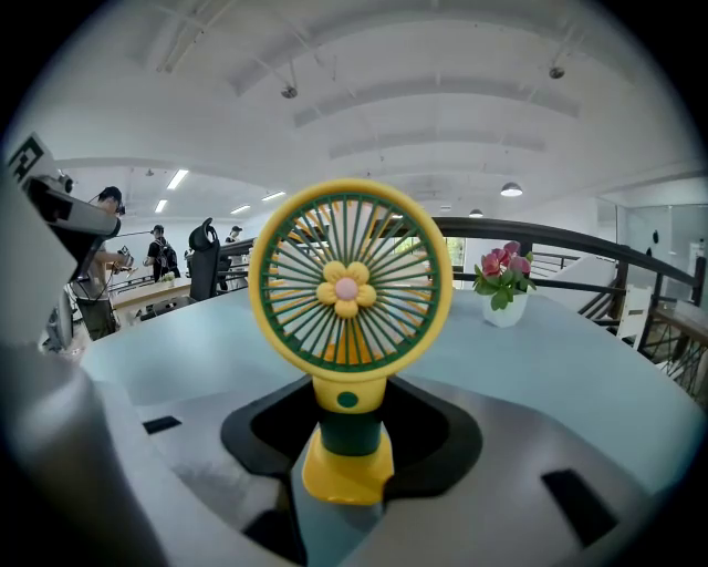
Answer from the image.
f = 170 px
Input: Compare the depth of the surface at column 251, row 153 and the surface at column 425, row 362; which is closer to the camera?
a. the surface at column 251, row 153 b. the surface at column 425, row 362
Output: b.
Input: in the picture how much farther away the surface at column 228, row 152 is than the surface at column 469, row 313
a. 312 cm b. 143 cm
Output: b.
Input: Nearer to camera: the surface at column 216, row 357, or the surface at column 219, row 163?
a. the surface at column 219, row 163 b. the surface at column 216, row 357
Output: b.
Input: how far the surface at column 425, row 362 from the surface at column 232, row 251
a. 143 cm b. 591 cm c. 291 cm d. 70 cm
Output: a.
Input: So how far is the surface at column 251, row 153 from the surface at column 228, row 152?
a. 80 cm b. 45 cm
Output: b.
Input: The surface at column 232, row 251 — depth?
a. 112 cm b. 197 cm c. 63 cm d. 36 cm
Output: a.
